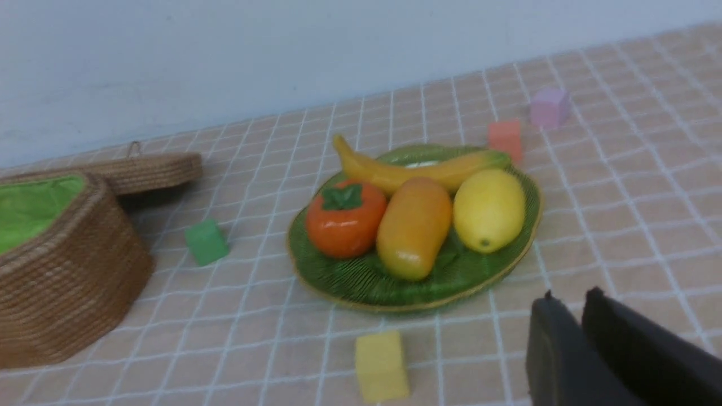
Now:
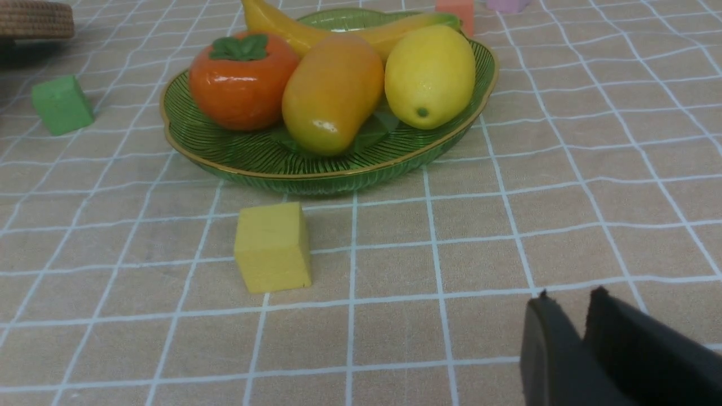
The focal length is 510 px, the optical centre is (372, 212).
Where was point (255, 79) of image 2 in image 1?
[355, 222]
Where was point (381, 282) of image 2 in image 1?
[463, 390]
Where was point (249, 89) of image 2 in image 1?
[351, 231]
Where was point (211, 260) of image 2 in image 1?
[333, 375]
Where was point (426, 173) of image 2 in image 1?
[491, 291]
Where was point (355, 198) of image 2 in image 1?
[437, 316]
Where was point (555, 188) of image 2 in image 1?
hidden
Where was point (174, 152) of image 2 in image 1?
[294, 278]
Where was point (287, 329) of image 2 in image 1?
out of view
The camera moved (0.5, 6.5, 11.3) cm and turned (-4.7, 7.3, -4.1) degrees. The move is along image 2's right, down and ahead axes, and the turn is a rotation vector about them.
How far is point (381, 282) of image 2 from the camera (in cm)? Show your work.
In image 1: (463, 390)
Lens distortion: small
With the camera's turn undone = (463, 390) rotated by (4.7, -7.3, 4.1) degrees = (385, 346)
Shift in y = 346 - 282 = 64 px
Pixels from centre = 346 - 212 = 134 px
Depth = (focal length * move down - pixels from centre * move ahead) / shift = (510 * 6.5 - 134 * 11.3) / 64 = (3315 - 1514.2) / 64 = 1800.8 / 64 = 28.1 cm
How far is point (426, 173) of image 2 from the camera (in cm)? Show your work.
In image 1: (491, 291)
Lens distortion: small
With the camera's turn undone = (491, 291) rotated by (4.7, -7.3, 4.1) degrees = (419, 253)
Shift in y = 253 - 173 = 80 px
Pixels from centre = 253 - 212 = 41 px
Depth = (focal length * move down - pixels from centre * move ahead) / shift = (510 * 6.5 - 41 * 11.3) / 80 = (3315 - 463.3) / 80 = 2851.7 / 80 = 35.6 cm
